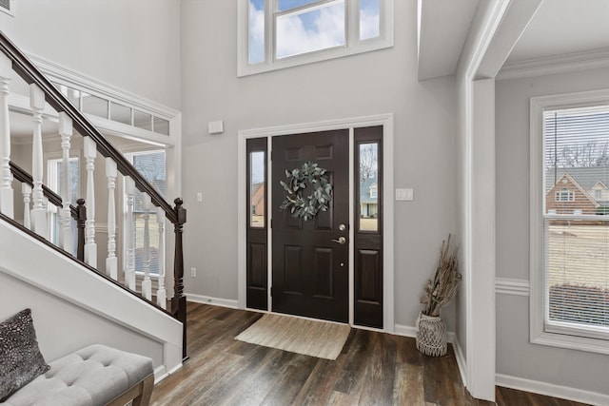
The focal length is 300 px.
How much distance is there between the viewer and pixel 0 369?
4.14ft

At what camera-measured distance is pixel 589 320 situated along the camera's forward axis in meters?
1.94

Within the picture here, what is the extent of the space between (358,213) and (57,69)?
3.00 meters

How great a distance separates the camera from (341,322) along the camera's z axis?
3.08 metres

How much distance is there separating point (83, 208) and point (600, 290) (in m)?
3.85

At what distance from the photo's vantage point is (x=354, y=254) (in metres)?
3.04

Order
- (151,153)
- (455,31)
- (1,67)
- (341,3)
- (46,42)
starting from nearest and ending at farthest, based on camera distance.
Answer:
1. (1,67)
2. (455,31)
3. (46,42)
4. (341,3)
5. (151,153)

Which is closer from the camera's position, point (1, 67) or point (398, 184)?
point (1, 67)

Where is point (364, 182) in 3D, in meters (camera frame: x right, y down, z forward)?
(0.61, -0.21, 3.02)

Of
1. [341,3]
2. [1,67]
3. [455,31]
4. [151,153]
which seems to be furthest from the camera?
[151,153]

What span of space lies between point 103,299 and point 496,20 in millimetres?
2602

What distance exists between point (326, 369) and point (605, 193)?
225cm

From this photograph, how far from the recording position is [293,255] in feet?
10.8

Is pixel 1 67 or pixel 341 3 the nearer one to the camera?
pixel 1 67

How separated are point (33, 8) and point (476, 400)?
4.40 metres

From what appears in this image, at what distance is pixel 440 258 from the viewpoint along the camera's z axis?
271 centimetres

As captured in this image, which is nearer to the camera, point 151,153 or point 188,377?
point 188,377

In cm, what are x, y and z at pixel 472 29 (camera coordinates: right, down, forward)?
(105, -108, 186)

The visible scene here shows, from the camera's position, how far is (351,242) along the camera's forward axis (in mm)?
3043

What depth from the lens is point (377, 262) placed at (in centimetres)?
296

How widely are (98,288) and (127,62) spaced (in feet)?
8.43

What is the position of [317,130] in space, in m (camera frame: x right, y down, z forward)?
(0.14, -0.77, 3.17)

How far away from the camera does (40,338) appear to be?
154 centimetres
